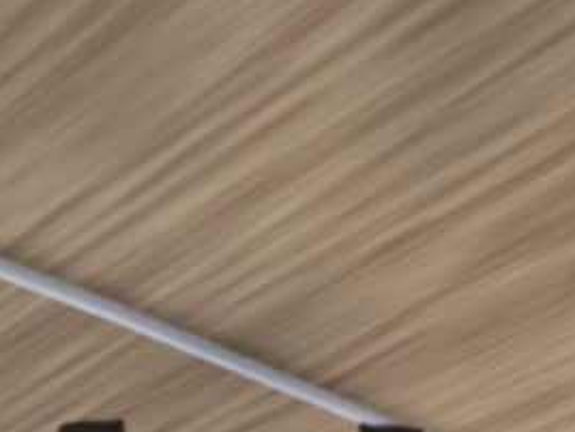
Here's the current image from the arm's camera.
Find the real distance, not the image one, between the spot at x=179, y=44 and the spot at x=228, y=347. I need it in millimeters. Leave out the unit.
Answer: 64
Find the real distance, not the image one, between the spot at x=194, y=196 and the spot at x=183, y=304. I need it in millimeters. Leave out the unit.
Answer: 24
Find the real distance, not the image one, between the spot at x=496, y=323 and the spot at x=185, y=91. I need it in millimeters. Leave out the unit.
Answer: 75
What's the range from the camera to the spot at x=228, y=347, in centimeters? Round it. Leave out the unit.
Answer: 16
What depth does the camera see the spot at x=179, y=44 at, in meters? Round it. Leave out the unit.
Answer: 0.12
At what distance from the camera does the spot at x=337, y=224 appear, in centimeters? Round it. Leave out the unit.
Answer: 15
